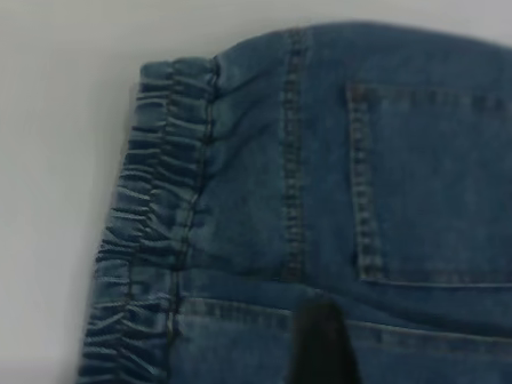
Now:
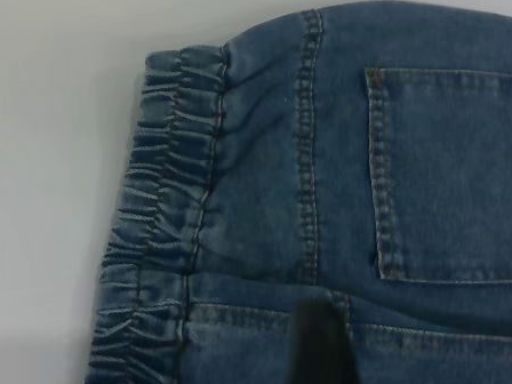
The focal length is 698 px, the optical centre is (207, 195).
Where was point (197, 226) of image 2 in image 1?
[187, 226]
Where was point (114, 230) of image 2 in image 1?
[108, 228]
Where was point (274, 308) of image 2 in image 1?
[260, 303]
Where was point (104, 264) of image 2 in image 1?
[98, 260]
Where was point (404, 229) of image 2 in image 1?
[383, 233]
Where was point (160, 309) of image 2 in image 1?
[151, 302]
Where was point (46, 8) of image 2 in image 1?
[45, 22]
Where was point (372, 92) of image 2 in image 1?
[352, 105]
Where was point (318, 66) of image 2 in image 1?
[302, 80]
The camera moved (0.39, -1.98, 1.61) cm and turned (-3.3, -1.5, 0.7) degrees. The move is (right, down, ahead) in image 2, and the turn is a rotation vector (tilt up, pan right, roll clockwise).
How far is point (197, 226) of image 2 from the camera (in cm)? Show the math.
Match in image 1: (187, 226)
Lens distortion: small
With the camera's turn undone = (187, 226) rotated by (3.3, 1.5, -0.7) degrees = (205, 186)
Shift in y = 186 − 226 = -40 px
Pixels from centre = 186 − 195 = -9 px
Depth = (focal length × move down − pixels from centre × move ahead) ÷ shift = (698 × (-1.98) − (-9) × 1.61) ÷ (-40) = (-1382.04 − (-14.49)) ÷ (-40) = -1367.55 ÷ (-40) = 34.2 cm
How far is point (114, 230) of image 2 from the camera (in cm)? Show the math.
Match in image 1: (108, 228)
Lens distortion: small
With the camera's turn undone = (108, 228) rotated by (3.3, 1.5, -0.7) degrees = (127, 189)
Shift in y = 189 − 230 = -41 px
Pixels from centre = 189 − 195 = -6 px
Depth = (focal length × move down − pixels from centre × move ahead) ÷ shift = (698 × (-1.98) − (-6) × 1.61) ÷ (-41) = (-1382.04 − (-9.66)) ÷ (-41) = -1372.38 ÷ (-41) = 33.5 cm
